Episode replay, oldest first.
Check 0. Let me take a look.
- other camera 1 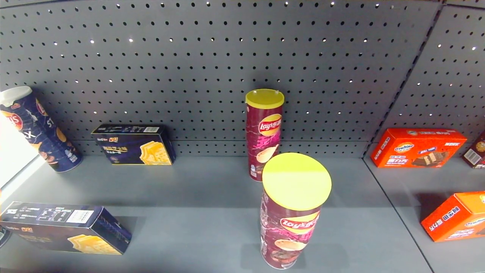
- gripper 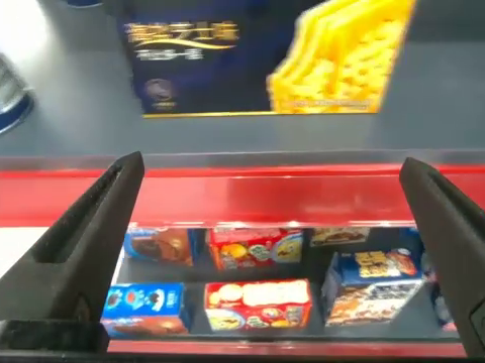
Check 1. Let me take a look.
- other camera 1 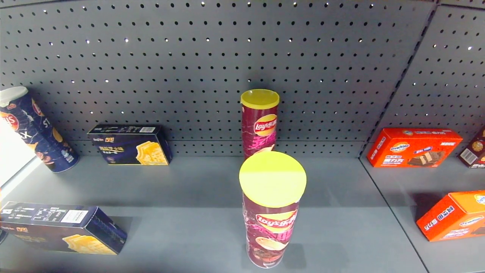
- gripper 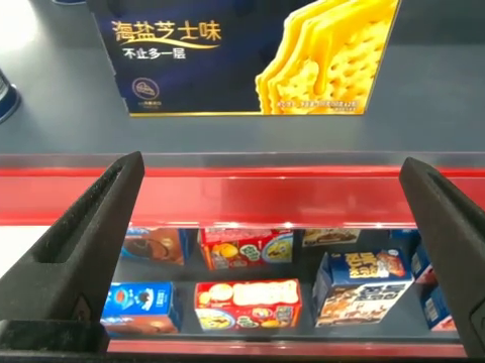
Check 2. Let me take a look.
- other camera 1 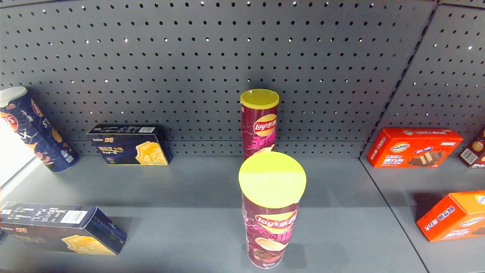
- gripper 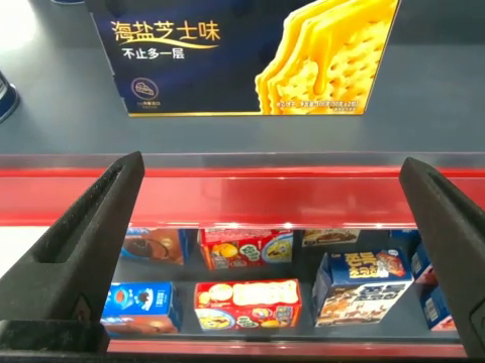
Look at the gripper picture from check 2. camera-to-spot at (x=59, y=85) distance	0.246 metres
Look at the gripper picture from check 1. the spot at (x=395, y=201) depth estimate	0.206 metres
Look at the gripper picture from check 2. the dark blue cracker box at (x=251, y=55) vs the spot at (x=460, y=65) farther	the spot at (x=460, y=65)
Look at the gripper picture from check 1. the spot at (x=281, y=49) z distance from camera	0.184 metres
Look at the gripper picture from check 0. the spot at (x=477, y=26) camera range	0.287 metres
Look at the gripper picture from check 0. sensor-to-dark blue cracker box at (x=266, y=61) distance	0.190 metres
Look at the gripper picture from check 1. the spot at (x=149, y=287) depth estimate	0.469 metres
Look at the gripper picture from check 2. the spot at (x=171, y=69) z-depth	0.195 metres
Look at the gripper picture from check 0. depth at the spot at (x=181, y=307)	0.460 metres
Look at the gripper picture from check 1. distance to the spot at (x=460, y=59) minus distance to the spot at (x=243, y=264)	-0.300 metres
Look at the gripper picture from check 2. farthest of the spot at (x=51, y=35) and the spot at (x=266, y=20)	the spot at (x=51, y=35)
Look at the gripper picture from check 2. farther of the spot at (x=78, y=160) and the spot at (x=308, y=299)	the spot at (x=308, y=299)
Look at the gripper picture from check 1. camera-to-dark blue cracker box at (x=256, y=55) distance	0.187 metres
